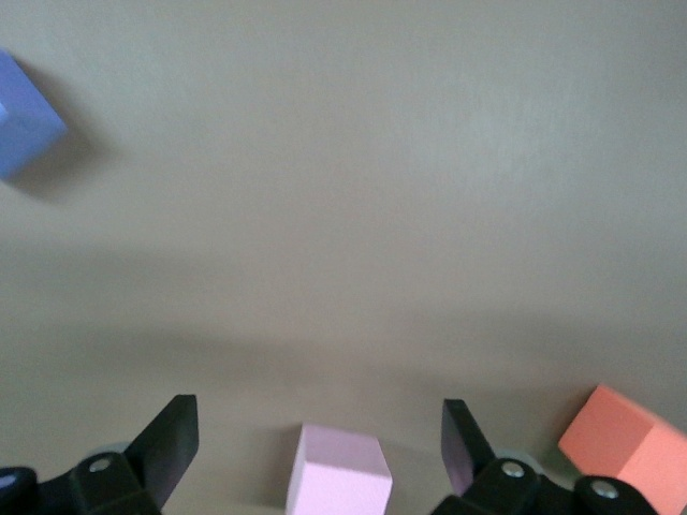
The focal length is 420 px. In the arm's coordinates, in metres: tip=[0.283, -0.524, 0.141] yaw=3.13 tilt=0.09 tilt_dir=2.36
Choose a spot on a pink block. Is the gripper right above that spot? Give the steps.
Pink block: pixel (339, 476)
Going straight down, the gripper lands at: (320, 316)
Error right in the image ≈ 0.010 m
Error up in the image ≈ -0.086 m
Image right, in the arm's axes = (cos(yaw), sin(yaw)) = (cos(3.13), sin(3.13)) = (-1.000, 0.012)
Image up, in the arm's axes = (-sin(yaw), cos(yaw)) = (-0.012, -1.000)
Move = error right × image right + error up × image up = 0.010 × (-1.000, 0.012) + (-0.086) × (-0.012, -1.000) = (-0.009, 0.086) m
Target = tip + move = (0.283, -0.524) + (-0.009, 0.086) = (0.274, -0.438) m
Length of the move = √((-0.009)² + 0.086²) = 0.086 m
Lined up (within 0.02 m)? 0.086 ≥ 0.02, so no
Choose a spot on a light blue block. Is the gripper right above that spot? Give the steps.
Light blue block: pixel (32, 126)
Going straight down, the gripper lands at: (320, 316)
Error right in the image ≈ -0.169 m
Error up in the image ≈ 0.133 m
Image right, in the arm's axes = (cos(yaw), sin(yaw)) = (cos(3.13), sin(3.13)) = (-1.000, 0.012)
Image up, in the arm's axes = (-sin(yaw), cos(yaw)) = (-0.012, -1.000)
Move = error right × image right + error up × image up = -0.169 × (-1.000, 0.012) + 0.133 × (-0.012, -1.000) = (0.167, -0.135) m
Target = tip + move = (0.283, -0.524) + (0.167, -0.135) = (0.450, -0.659) m
Length of the move = √(0.167² + (-0.135)²) = 0.215 m
Lined up (within 0.02 m)? 0.215 ≥ 0.02, so no
